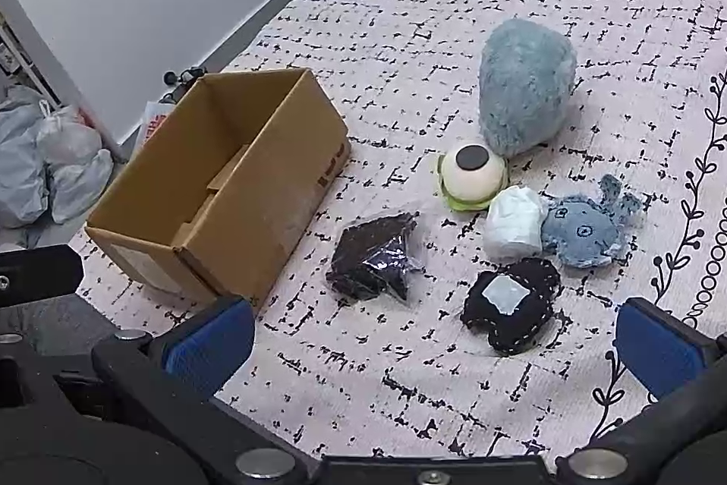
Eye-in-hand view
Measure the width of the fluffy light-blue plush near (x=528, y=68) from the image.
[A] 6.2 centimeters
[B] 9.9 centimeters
A
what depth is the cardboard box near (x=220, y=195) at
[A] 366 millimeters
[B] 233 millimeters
A
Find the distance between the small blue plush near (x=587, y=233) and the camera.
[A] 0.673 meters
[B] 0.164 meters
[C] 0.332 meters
C
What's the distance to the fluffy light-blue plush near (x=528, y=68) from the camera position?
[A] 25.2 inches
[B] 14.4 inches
B
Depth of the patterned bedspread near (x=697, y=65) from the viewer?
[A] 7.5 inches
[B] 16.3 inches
B
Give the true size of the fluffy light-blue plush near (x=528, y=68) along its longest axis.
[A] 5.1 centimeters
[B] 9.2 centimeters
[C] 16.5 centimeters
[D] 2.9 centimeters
B
